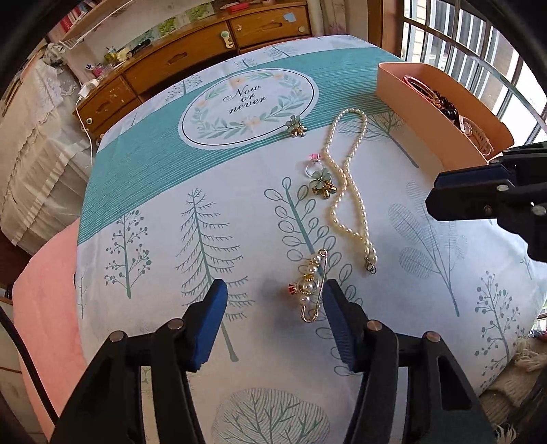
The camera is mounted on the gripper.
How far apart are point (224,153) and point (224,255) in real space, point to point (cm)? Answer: I get 11.5cm.
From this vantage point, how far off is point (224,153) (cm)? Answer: 21.3cm from the camera.
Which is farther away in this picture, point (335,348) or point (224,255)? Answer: Point (224,255) is further.
